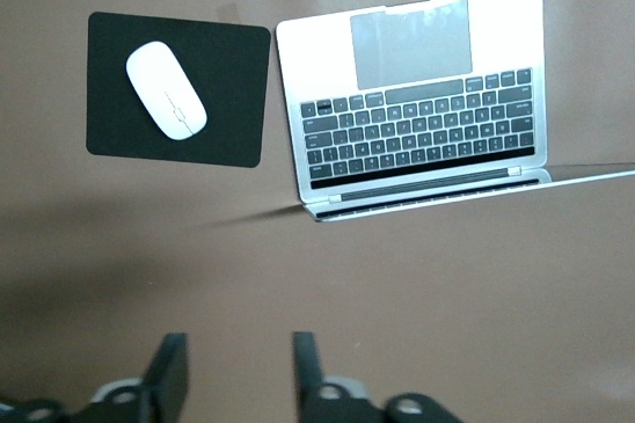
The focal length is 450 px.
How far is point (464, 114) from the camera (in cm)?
52.5
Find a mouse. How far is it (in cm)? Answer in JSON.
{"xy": [162, 85], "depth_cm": 49.5}
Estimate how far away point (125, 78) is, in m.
0.513
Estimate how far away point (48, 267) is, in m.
0.557
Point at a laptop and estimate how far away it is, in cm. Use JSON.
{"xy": [415, 101], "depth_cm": 52.1}
